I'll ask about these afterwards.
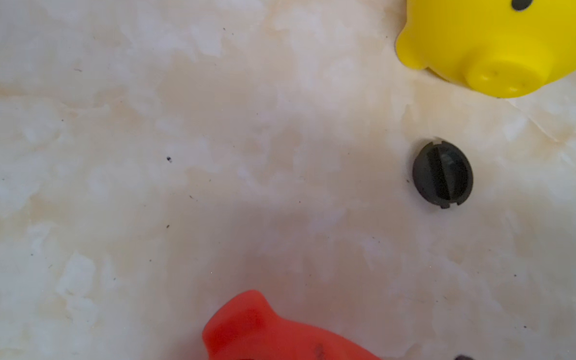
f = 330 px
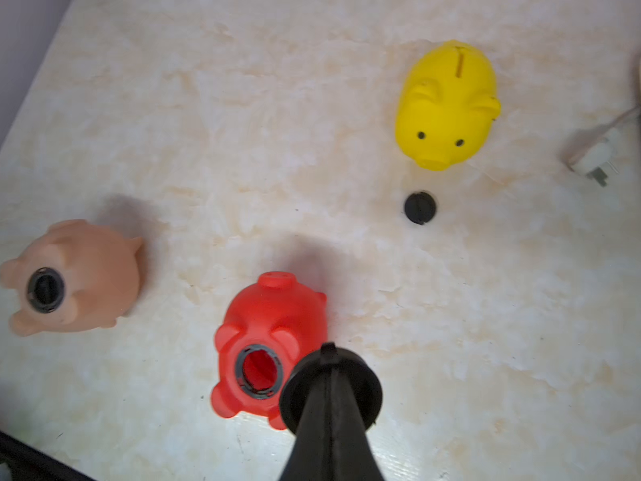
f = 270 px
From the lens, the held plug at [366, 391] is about 3.7 in away.
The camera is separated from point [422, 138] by 10.3 in.
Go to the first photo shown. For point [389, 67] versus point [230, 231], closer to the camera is point [230, 231].
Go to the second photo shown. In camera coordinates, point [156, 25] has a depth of 18.2 in.
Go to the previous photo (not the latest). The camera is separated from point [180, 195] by 6.5 in.
